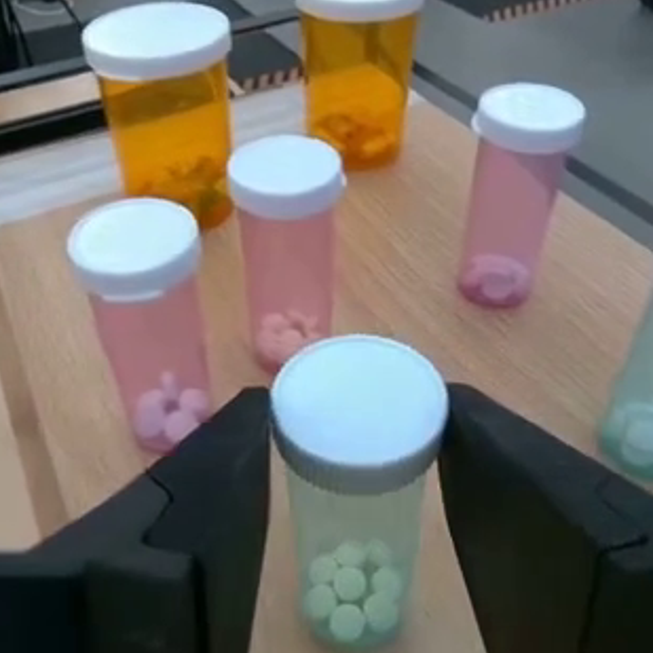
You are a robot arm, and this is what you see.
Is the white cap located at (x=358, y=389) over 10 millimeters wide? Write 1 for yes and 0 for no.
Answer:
1
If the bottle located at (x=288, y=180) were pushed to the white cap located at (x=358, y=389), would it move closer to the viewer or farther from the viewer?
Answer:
closer
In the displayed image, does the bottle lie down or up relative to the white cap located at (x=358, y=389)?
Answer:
up
